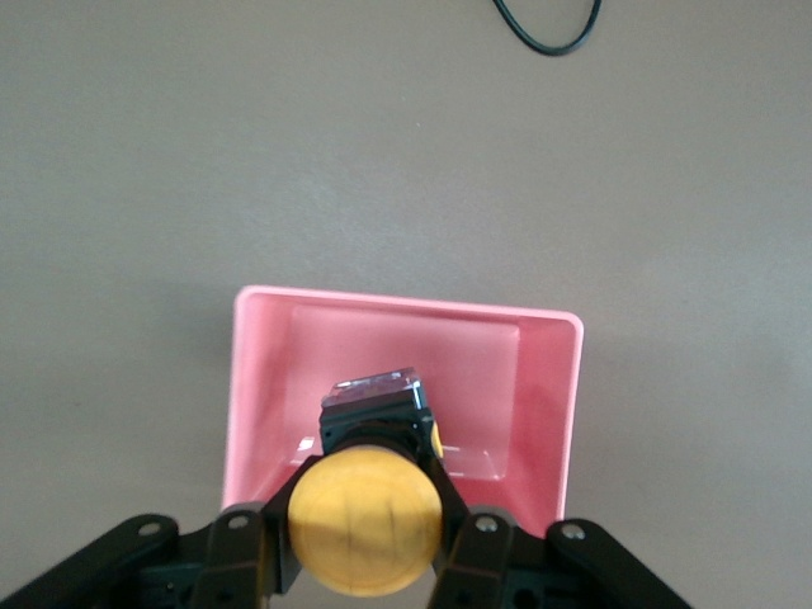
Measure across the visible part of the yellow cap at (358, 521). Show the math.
Physical span ≈ 3.9 cm
Edges: (287, 521), (442, 521)
Span in pixels = 442 - 287 = 155 px
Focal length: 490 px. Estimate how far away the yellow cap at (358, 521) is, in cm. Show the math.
Depth = focal length * physical span / span in pixels = 490 * 3.9 / 155 = 12.3 cm
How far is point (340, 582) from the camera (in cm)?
12.1
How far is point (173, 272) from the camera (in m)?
0.27
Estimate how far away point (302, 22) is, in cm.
26.4
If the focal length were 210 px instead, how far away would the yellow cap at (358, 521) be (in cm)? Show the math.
Depth = focal length * physical span / span in pixels = 210 * 3.9 / 155 = 5.3 cm
